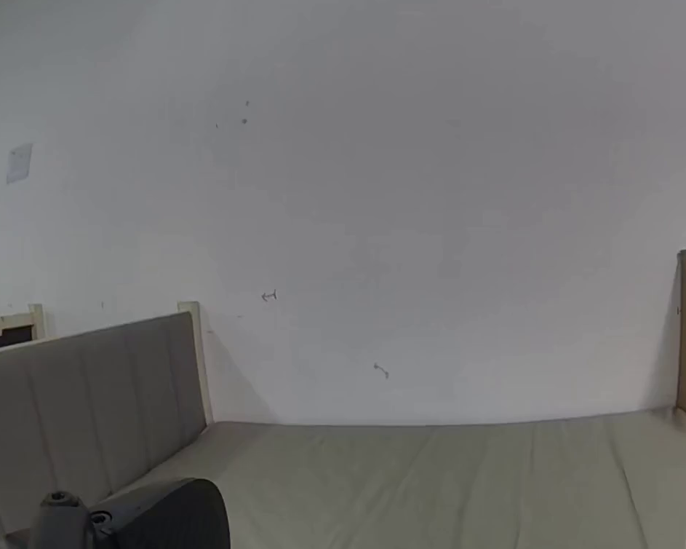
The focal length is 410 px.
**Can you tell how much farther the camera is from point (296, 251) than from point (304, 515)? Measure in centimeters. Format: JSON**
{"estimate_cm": 51}

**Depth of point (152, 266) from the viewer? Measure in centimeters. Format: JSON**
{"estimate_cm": 136}

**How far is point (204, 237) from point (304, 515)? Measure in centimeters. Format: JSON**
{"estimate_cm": 89}

